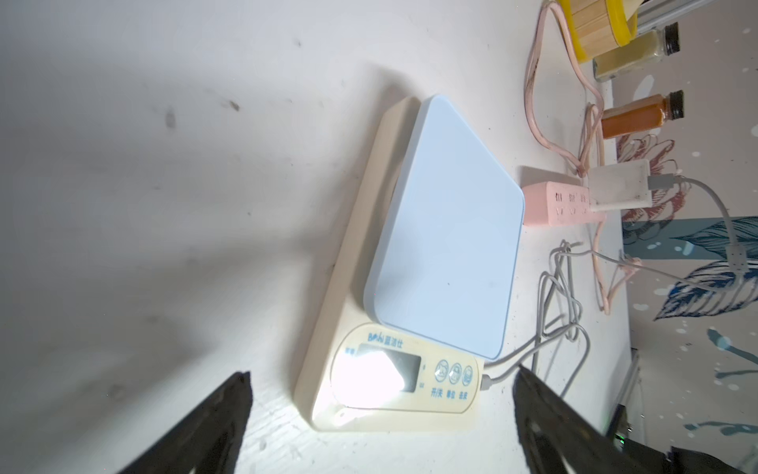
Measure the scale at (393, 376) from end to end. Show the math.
Physical span ≈ 16.9 cm
Opposite edges: (378, 430), (473, 133)
Span in the image = √((473 − 378)² + (430 − 133)²) = 312 px
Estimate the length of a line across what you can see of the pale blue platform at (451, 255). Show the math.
Physical span ≈ 12.2 cm
Opposite edges: (427, 338), (485, 146)
Span in the image = √((485 − 427)² + (338 − 146)²) = 201 px
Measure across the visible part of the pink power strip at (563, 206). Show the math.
Physical span ≈ 4.3 cm
Opposite edges: (562, 183), (564, 225)
Span in the image = √((564 − 562)² + (225 − 183)²) = 42 px
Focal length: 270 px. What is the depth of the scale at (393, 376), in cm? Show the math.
Distance from the camera = focal length × physical span / span in the image = 270 × 16.9 / 312 = 14.6 cm
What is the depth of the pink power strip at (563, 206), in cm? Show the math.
Distance from the camera = focal length × physical span / span in the image = 270 × 4.3 / 42 = 27.6 cm
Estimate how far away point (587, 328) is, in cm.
41.9
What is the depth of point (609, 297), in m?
0.506
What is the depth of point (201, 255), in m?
0.107
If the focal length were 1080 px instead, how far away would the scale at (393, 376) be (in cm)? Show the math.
Distance from the camera = focal length × physical span / span in the image = 1080 × 16.9 / 312 = 58.5 cm
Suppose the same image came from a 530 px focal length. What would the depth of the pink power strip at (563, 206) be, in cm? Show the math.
Distance from the camera = focal length × physical span / span in the image = 530 × 4.3 / 42 = 54.3 cm
